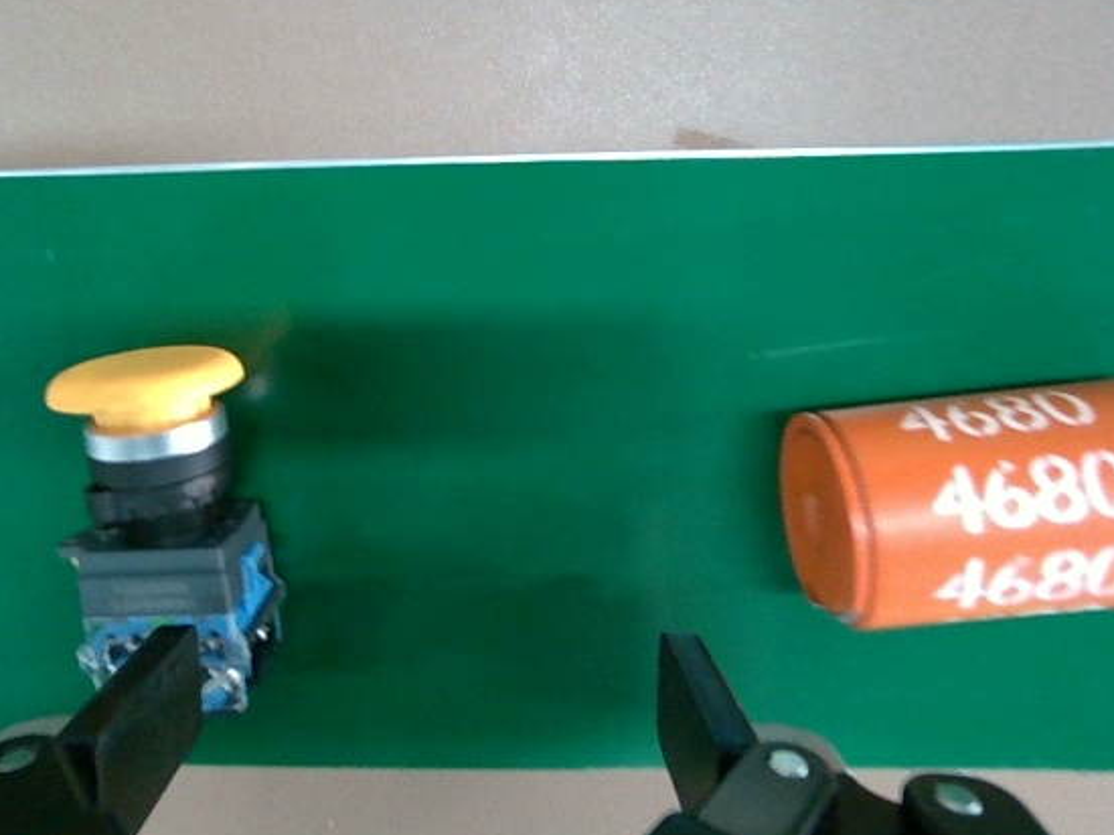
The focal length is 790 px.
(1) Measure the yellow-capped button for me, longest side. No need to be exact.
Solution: The overall length of the yellow-capped button works out to 0.04 m.
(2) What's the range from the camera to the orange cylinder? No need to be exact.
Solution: The orange cylinder lies at roughly 0.15 m from the camera.
